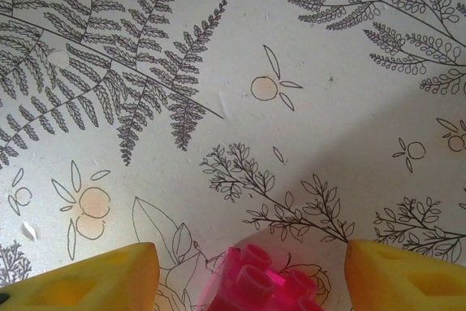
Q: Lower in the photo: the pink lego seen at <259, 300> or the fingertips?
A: In the photo, the pink lego seen at <259, 300> appears lower than the fingertips.
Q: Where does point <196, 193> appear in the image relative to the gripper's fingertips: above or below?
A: In the image, point <196, 193> is above the gripper's fingertips.
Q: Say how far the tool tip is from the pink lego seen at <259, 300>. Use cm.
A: The Euclidean distance from the gripper fingertips to the pink lego seen at <259, 300> is 2.0 centimetres.
